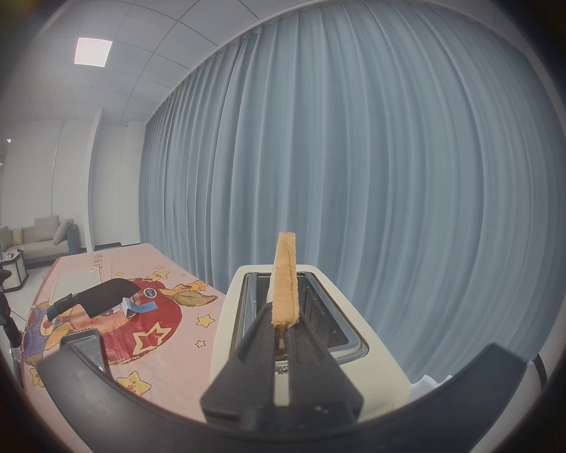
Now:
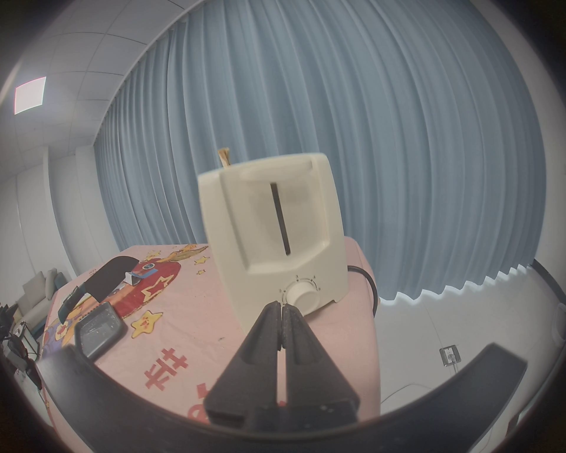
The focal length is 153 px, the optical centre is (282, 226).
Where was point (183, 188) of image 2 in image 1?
[215, 202]
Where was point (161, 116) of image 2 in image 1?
[213, 123]
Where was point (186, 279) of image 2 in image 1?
[182, 346]
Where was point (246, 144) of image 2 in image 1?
[290, 181]
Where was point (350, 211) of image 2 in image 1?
[379, 283]
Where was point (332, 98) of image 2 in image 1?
[394, 156]
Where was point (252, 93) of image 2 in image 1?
[310, 127]
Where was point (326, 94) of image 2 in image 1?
[389, 149]
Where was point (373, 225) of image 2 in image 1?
[398, 303]
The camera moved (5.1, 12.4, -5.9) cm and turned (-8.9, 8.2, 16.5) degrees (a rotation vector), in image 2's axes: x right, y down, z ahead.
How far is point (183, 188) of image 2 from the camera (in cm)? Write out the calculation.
In image 1: (215, 202)
Lens distortion: too large to triangulate
Depth: about 101.3 cm
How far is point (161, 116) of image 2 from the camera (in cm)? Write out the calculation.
In image 1: (213, 123)
Lens distortion: too large to triangulate
Depth: about 88.7 cm
